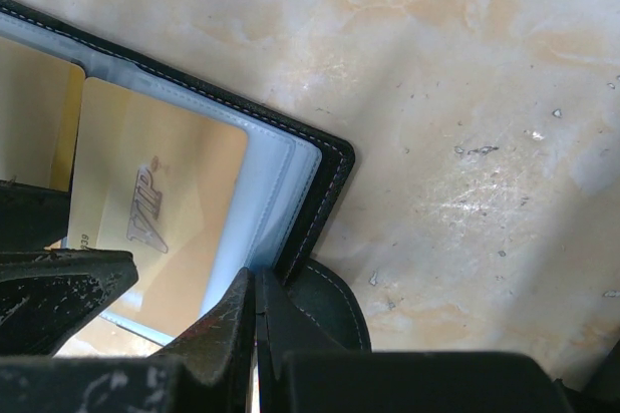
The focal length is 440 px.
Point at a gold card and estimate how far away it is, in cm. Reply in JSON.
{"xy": [159, 157], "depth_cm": 14.1}
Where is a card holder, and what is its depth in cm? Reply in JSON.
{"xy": [309, 187], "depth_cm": 13.6}
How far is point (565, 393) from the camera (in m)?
0.143
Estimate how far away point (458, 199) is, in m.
0.131
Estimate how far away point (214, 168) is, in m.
0.139
